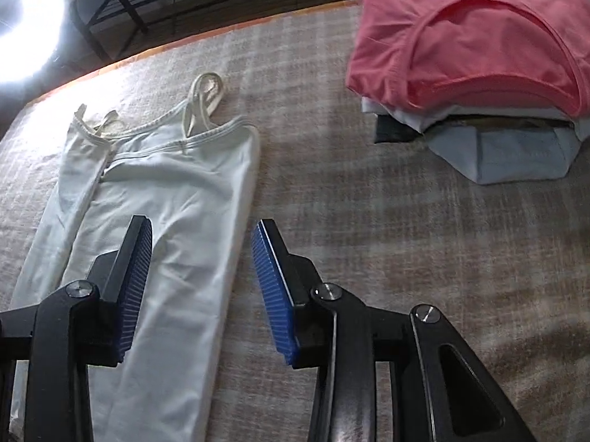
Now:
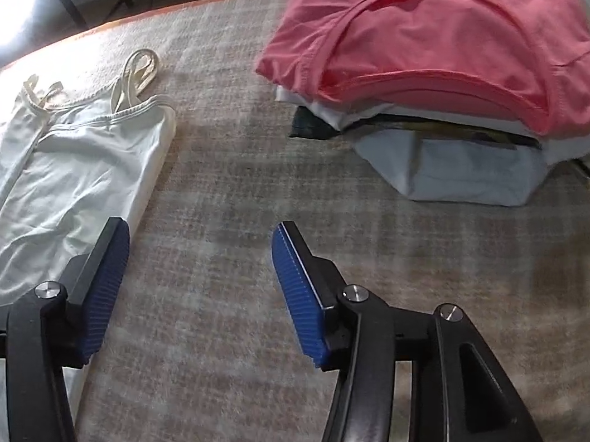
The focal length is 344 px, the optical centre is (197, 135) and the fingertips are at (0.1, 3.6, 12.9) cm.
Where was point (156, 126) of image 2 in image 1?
[242, 146]
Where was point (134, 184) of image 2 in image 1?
[228, 203]
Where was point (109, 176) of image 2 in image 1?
[199, 199]
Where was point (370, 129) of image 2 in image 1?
[441, 129]
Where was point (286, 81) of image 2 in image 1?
[377, 93]
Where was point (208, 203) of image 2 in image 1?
[309, 212]
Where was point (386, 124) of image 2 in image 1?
[453, 123]
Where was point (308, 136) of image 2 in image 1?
[394, 140]
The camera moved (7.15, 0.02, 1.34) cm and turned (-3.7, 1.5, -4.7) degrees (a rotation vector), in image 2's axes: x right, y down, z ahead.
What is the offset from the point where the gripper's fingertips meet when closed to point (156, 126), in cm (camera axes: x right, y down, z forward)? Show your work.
Match in image 1: (242, 146)
Lens distortion: small
With the camera's turn undone = (242, 146) rotated by (3.7, -1.5, 4.7) degrees = (233, 127)
Shift in x = 233 - 156 = 77 px
Pixels from centre = 233 - 197 = 36 px
Depth = (focal length * move right - pixels from centre * move ahead) / shift = (344 * 7.15 - 36 * 1.34) / 77 = (2459.6 - 48.24) / 77 = 2411.36 / 77 = 31.3 cm
Right of the camera = (x - centre x) * depth / focal length = (156 - 197) * 31.3 / 344 = -3.7 cm
Down from the camera = (y - centre y) * depth / focal length = (126 - 135) * 31.3 / 344 = -0.8 cm
From the fingertips = (right, down, depth) - fingertips = (-3.7, -0.8, 31.3) - (0.1, 3.6, 12.9) = (-3.8, -4.4, 18.4) cm
If I closed now, would that point be between the fingertips? no
